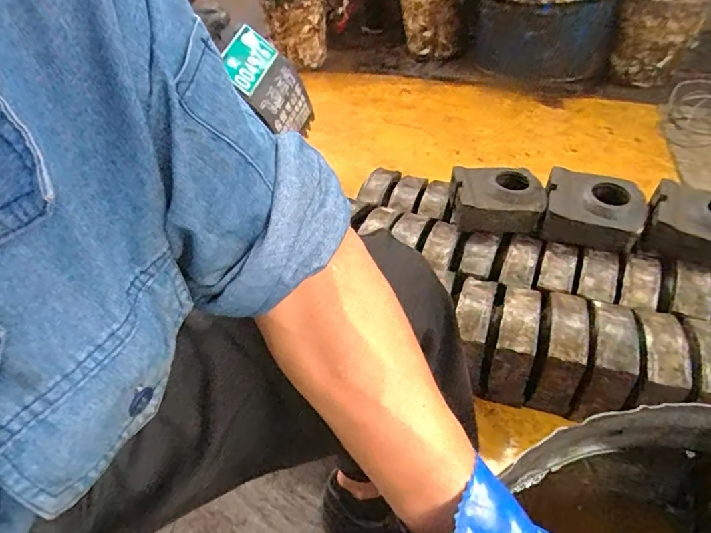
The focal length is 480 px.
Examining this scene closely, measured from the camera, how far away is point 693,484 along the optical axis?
1.566ft

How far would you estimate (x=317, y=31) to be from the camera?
2433mm

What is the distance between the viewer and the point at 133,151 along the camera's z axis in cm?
22.5

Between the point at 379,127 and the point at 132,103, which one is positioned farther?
the point at 379,127

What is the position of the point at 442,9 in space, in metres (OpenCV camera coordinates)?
(0.398, -1.172, 2.171)

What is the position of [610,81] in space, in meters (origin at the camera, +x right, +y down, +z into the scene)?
(1.174, -0.851, 2.192)

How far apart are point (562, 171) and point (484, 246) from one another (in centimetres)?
25.8

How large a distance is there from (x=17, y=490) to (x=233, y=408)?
0.194 metres

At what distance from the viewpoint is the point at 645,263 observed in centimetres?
94.4

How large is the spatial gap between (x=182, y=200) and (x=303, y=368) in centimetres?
14.0

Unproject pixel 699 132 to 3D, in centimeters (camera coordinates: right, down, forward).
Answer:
(129.5, -50.5, 179.3)

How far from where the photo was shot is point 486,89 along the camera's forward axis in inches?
80.64

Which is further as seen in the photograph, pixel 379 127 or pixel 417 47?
pixel 417 47

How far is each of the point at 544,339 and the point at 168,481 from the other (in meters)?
0.642

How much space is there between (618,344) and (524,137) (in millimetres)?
1165

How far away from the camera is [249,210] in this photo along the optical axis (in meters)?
0.276

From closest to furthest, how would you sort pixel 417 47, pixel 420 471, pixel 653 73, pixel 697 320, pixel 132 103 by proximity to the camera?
pixel 132 103 → pixel 420 471 → pixel 697 320 → pixel 653 73 → pixel 417 47

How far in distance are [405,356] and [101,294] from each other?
0.599 feet

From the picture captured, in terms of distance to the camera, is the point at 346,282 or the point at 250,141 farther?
the point at 346,282

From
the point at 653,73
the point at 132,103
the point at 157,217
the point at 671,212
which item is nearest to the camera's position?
the point at 132,103

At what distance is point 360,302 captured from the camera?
1.007 feet

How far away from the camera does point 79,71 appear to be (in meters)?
0.207

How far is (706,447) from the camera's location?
469 millimetres
